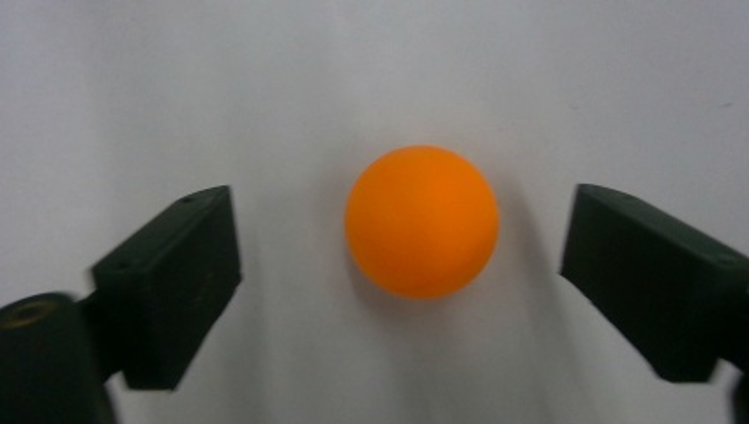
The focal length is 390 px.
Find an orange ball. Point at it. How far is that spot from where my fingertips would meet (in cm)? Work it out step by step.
Where the fingertips would meet: at (404, 234), depth ≈ 11.2 cm
Orange ball: at (423, 219), depth ≈ 8.7 cm
Ahead = object depth - fingertip depth = 8.7 - 11.2 = -2.5 cm
Right of the fingertips ≈ 0.2 cm
Down from the fingertips ≈ -0.5 cm
Distance = √(ahead² + right² + down²) = √((-2.5)² + 0.2² + (-0.5)²) = 2.6 cm
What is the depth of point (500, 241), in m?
0.120
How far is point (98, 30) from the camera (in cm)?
14.1
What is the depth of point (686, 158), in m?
0.118
